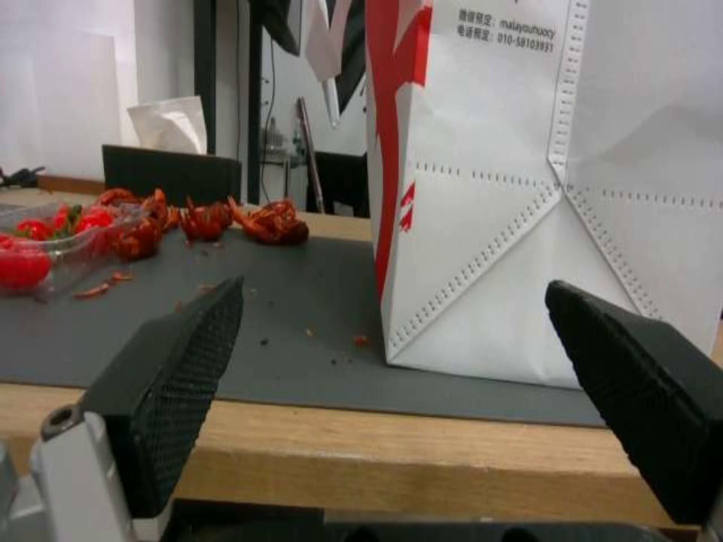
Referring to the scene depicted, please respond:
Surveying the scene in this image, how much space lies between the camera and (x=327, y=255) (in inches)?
18.64

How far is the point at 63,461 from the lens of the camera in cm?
6.2

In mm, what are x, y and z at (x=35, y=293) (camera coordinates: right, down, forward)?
(-253, 14, 278)

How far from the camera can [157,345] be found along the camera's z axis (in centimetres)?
8.4

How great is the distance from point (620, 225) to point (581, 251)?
2.6 centimetres

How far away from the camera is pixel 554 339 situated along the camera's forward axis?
0.235m

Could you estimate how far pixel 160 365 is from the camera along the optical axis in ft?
0.258

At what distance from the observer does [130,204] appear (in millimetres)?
450

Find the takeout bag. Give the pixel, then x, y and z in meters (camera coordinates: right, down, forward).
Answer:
(528, 187), at (0.102, -0.037, 0.224)

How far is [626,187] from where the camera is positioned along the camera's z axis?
22.2 cm

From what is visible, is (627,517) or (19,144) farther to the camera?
(19,144)

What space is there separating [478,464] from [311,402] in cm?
9.0

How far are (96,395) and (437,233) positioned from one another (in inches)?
7.28

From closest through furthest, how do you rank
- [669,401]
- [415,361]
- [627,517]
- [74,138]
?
[669,401] → [627,517] → [415,361] → [74,138]

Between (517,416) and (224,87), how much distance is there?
104.4 cm

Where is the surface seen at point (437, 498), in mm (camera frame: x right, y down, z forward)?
(36, 83, 174)

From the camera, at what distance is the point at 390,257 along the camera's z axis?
9.58 inches

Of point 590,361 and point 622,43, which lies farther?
point 622,43
